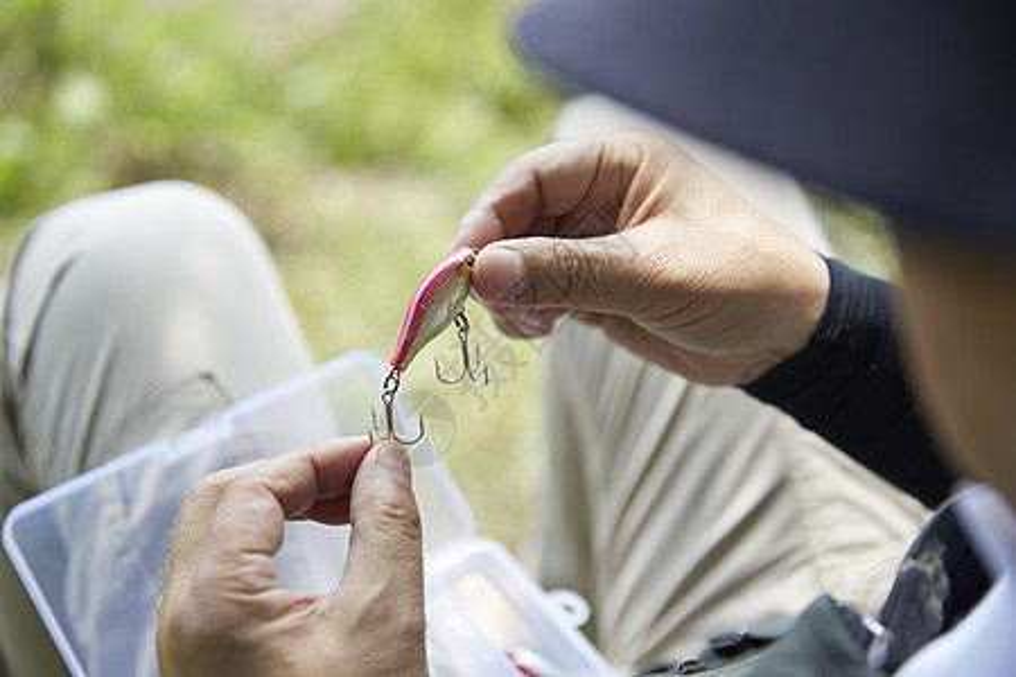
depth reading for the treble hook at column 466, row 357: 0.443 metres.
depth reading for the fishing lure at column 427, row 328: 0.400 metres.
depth reading for the surface at column 838, row 569: 0.438 metres.
depth reading for the surface at column 682, row 190: 0.426 metres.
depth reading for the surface at column 145, row 319: 0.467 metres.
depth reading for the surface at column 260, row 402: 0.454 metres.
